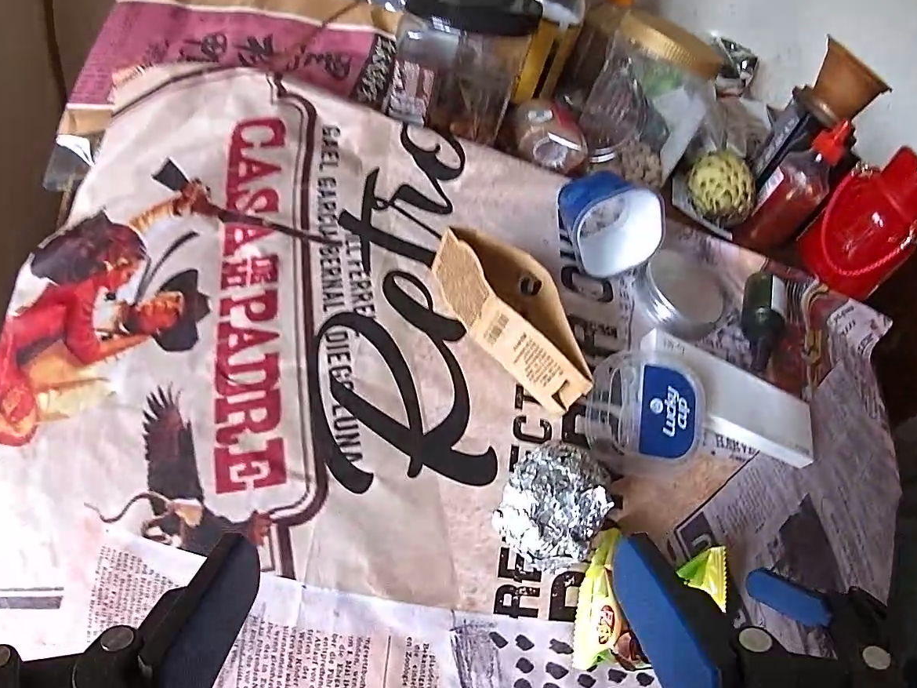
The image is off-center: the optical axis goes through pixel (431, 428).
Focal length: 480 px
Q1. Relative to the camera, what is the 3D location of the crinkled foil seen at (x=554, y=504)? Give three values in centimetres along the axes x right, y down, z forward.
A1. 5.1, 4.1, 20.1

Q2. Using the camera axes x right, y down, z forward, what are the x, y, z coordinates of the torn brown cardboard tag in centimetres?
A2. 5.8, -2.1, 24.0

